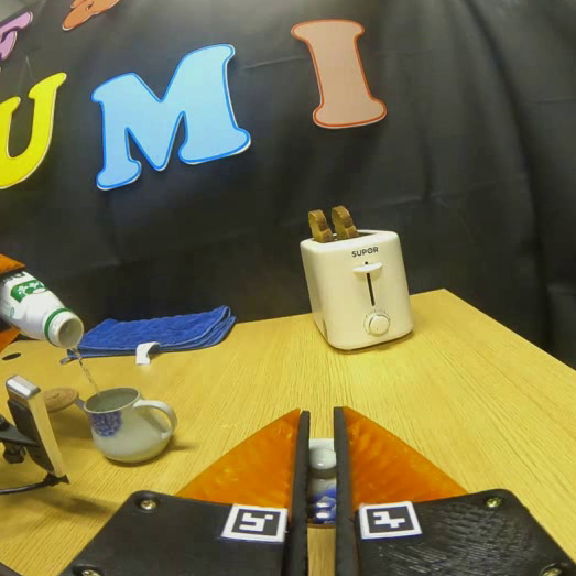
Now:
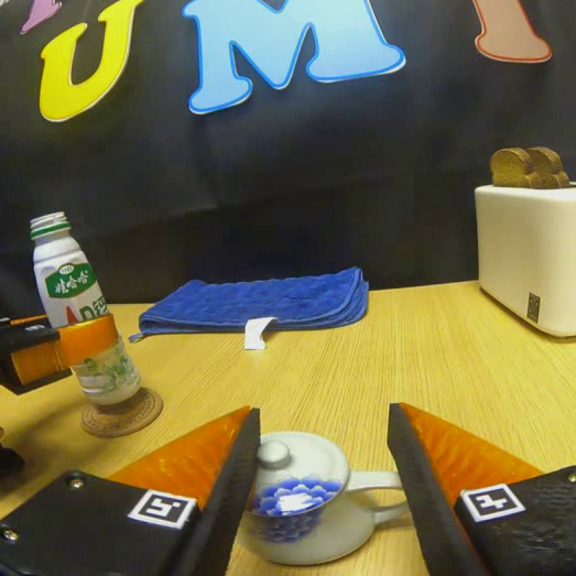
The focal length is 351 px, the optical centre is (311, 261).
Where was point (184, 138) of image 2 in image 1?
[94, 207]
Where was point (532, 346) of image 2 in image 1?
[323, 357]
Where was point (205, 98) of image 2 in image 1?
[107, 177]
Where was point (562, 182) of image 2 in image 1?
[350, 233]
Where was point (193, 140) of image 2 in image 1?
[101, 209]
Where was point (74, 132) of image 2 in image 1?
[13, 197]
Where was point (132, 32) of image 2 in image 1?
[54, 113]
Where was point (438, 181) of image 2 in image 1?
[282, 234]
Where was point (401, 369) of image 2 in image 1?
[225, 375]
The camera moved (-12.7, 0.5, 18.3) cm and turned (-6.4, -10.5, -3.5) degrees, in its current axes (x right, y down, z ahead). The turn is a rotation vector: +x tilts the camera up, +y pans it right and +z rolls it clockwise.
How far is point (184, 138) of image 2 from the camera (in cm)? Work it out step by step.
Same point in image 1: (94, 207)
Lens distortion: too large to triangulate
Depth by eye ≈ 56.2 cm
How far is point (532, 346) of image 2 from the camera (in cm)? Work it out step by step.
Same point in image 1: (323, 357)
Lens distortion: too large to triangulate
Depth by eye ≈ 29.6 cm
